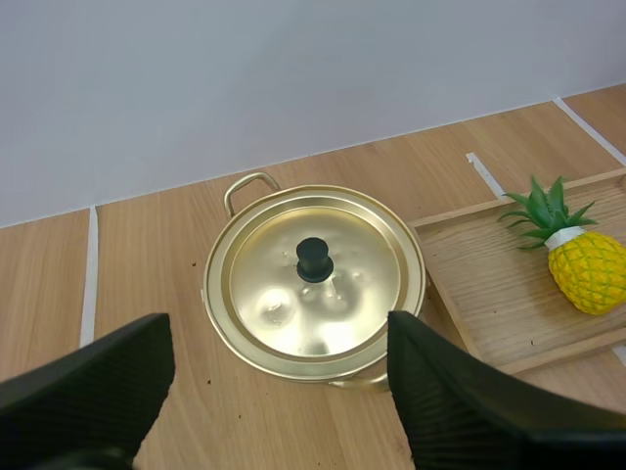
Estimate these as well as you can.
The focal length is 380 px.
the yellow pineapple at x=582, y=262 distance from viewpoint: 31 cm
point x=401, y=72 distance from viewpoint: 42 cm
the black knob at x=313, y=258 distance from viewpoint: 27 cm
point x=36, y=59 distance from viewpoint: 31 cm
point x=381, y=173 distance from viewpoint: 46 cm
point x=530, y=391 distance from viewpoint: 7 cm
